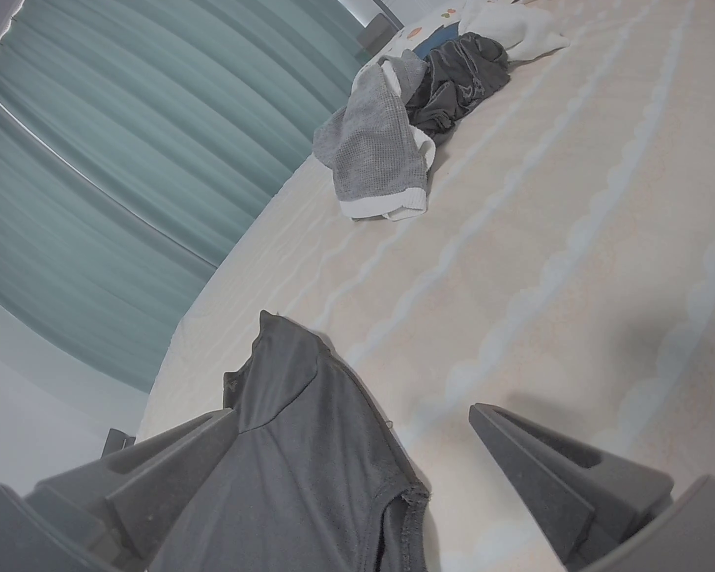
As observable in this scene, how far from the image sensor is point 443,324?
0.537 ft

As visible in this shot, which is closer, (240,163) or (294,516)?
(294,516)

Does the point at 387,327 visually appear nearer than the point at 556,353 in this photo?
No

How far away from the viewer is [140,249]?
4.291 ft

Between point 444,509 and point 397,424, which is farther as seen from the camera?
point 397,424

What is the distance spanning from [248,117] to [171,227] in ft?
2.627

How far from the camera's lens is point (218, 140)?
117.1 cm

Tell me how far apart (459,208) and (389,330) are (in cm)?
12.2

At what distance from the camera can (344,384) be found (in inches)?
7.34

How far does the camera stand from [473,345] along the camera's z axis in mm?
141

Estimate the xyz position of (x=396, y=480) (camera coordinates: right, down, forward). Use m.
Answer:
(0.021, 0.103, 0.114)

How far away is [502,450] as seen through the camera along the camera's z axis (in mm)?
69

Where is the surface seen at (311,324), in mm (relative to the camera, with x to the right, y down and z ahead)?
(-50, 42, 278)

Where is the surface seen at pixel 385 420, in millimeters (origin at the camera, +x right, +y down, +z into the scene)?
(18, 87, 154)

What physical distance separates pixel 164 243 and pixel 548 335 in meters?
1.817

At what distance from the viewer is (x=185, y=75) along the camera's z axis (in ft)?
3.047

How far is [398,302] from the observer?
204 mm

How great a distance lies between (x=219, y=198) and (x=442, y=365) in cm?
156.1

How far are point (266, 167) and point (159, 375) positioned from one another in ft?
4.083

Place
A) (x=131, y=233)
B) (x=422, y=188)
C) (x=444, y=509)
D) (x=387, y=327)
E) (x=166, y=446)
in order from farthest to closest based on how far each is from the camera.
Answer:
(x=131, y=233), (x=422, y=188), (x=387, y=327), (x=444, y=509), (x=166, y=446)

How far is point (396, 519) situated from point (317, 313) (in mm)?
211

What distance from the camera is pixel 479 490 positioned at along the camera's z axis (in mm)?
95

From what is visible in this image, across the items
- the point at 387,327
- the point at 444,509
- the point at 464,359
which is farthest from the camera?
the point at 387,327
